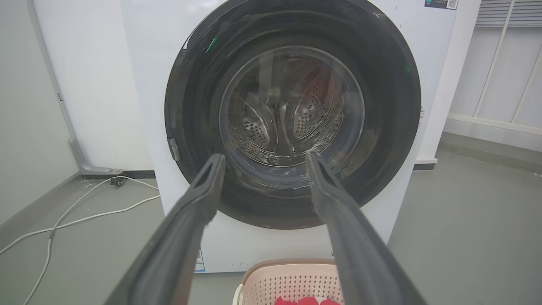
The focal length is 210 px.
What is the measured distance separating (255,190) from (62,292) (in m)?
0.67

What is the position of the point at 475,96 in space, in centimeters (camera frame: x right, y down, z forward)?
(147.1, -36.6, 142.1)

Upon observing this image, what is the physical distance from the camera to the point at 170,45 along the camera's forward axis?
36.1 cm

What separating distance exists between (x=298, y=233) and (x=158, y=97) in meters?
0.46

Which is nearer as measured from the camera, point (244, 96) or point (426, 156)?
point (244, 96)

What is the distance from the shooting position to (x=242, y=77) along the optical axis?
1.329 feet

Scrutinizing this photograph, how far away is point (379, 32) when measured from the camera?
33.5 cm

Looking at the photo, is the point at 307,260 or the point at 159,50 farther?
the point at 307,260

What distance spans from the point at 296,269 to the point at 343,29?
537 millimetres

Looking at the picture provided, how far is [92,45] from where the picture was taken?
2.783ft

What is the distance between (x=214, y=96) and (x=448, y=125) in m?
1.92

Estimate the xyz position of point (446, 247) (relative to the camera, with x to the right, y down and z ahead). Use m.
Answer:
(0.636, 0.360, 0.719)

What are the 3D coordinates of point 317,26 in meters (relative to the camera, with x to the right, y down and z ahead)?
(0.078, -0.200, 0.339)

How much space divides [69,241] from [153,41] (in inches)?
33.72

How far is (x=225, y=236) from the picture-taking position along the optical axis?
546mm

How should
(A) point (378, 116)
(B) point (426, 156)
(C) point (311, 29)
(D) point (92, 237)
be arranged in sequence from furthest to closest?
(B) point (426, 156)
(D) point (92, 237)
(A) point (378, 116)
(C) point (311, 29)

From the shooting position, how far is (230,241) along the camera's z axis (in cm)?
55.5

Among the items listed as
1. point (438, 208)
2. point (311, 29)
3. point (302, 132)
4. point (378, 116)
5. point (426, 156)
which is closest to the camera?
point (311, 29)

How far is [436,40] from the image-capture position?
1.246ft

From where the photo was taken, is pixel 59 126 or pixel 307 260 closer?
pixel 307 260

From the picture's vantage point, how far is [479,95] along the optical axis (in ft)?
4.59

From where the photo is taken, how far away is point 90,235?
76.7 centimetres

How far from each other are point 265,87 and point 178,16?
194 mm
